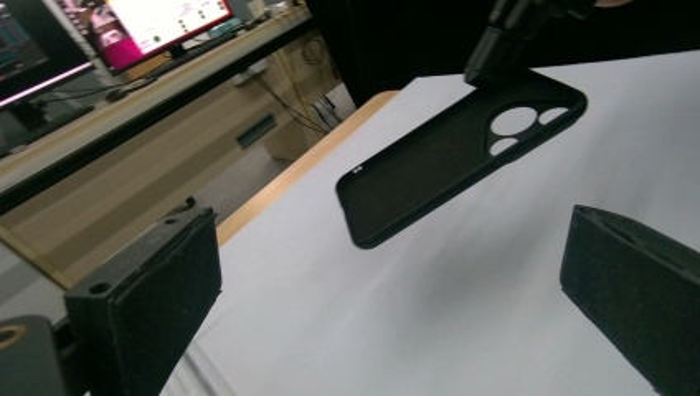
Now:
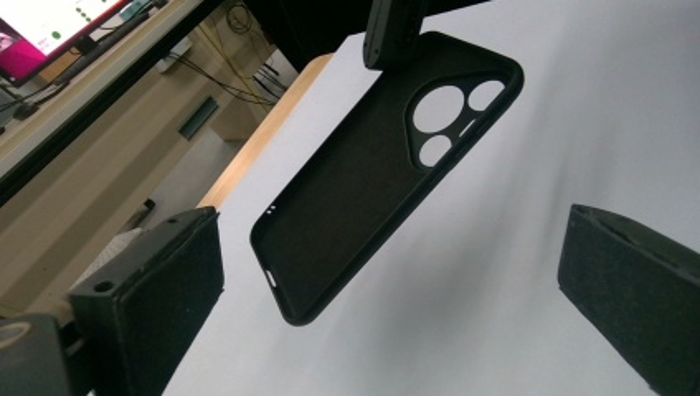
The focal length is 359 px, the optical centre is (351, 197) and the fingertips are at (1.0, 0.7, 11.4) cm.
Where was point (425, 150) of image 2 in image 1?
[495, 146]
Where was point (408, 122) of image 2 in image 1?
[487, 127]
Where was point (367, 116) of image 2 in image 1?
[453, 118]
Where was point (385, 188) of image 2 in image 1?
[457, 166]
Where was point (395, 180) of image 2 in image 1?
[466, 161]
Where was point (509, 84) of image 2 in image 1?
[573, 108]
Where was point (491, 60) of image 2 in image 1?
[564, 92]
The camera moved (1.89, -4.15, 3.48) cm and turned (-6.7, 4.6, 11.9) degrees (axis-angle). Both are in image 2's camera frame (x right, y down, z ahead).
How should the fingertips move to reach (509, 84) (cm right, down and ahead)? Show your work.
Match in image 1: (573, 108)
Lens distortion: small
With the camera's turn undone = (573, 108) rotated by (6.7, -4.6, -11.9) degrees = (517, 25)
Parallax in y = 25 - 84 = -59 px
Pixels from centre = 25 - 197 = -172 px
Depth = (focal length · move down - pixels from centre · move ahead) / parallax = (359 · (-4.15) - (-172) · 3.48) / (-59) = (-1489.85 - (-598.56)) / (-59) = -891.29 / (-59) = 15.1 cm
Right of the camera = (x - centre x) · depth / focal length = (509 - 351) · 15.1 / 359 = 6.6 cm
Down from the camera = (y - centre y) · depth / focal length = (84 - 197) · 15.1 / 359 = -4.8 cm
From the fingertips = (right, down, depth) - fingertips = (6.6, -4.8, 15.1) - (1.0, 0.7, 11.4) = (5.6, -5.5, 3.7) cm
Would the fingertips close on that exact spot? no
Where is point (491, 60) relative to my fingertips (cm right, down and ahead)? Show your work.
Match in image 1: (564, 92)
Lens distortion: small
With the camera's turn undone = (564, 92) rotated by (6.7, -4.6, -11.9) degrees = (506, 10)
Parallax in y = 10 - 60 = -50 px
Pixels from centre = 10 - 197 = -187 px
Depth = (focal length · move down - pixels from centre · move ahead) / parallax = (359 · (-4.15) - (-187) · 3.48) / (-50) = (-1489.85 - (-650.76)) / (-50) = -839.09 / (-50) = 16.8 cm
Right of the camera = (x - centre x) · depth / focal length = (491 - 351) · 16.8 / 359 = 6.6 cm
Down from the camera = (y - centre y) · depth / focal length = (60 - 197) · 16.8 / 359 = -6.4 cm
From the fingertips = (right, down, depth) - fingertips = (6.6, -6.4, 16.8) - (1.0, 0.7, 11.4) = (5.6, -7.1, 5.4) cm
Would the fingertips close on that exact spot? no
